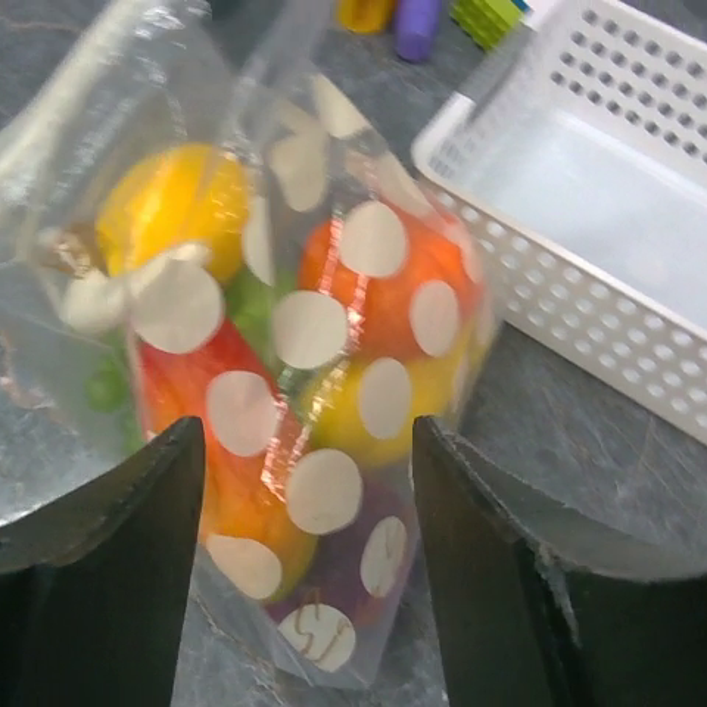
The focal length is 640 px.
Scanning the image from right to left, would you reach the yellow fruit at column 173, row 206 before or after the gripper?
After
If I rotate the picture 270 degrees clockwise, is the gripper above or below the yellow fruit at column 173, row 206?
Above
